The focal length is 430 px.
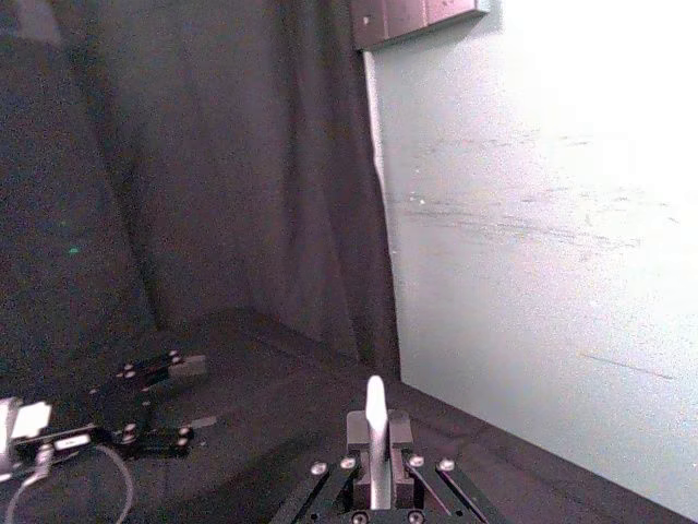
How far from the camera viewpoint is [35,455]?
33.8cm

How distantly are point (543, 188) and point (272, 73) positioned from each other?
51.6cm

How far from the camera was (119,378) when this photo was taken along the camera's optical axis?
0.393 metres

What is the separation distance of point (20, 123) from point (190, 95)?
0.258 metres

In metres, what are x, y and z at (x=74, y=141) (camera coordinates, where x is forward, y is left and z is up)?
(0.672, 0.432, 0.191)

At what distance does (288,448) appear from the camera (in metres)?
0.474

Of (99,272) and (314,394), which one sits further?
(99,272)

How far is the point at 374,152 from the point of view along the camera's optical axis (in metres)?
0.876

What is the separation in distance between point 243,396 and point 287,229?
0.396 meters

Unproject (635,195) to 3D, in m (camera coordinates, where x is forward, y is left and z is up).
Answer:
(0.568, -0.383, 0.089)

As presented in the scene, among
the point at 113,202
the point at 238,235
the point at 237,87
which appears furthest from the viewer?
the point at 238,235

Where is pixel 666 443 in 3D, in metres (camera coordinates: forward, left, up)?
(0.622, -0.465, -0.265)

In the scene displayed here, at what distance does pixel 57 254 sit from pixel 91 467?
383 millimetres

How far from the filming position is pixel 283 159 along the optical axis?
33.00 inches

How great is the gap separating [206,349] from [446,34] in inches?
26.01

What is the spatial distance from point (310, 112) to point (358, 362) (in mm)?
490

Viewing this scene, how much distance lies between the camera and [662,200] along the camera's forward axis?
21.54 inches

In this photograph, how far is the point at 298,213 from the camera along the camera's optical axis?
88.8cm

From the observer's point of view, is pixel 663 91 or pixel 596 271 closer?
pixel 663 91

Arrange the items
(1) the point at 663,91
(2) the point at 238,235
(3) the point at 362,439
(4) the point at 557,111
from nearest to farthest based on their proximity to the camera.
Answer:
(3) the point at 362,439 < (1) the point at 663,91 < (4) the point at 557,111 < (2) the point at 238,235

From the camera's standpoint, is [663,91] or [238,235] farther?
[238,235]

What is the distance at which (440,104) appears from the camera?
75.4 cm

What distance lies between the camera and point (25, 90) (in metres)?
0.624
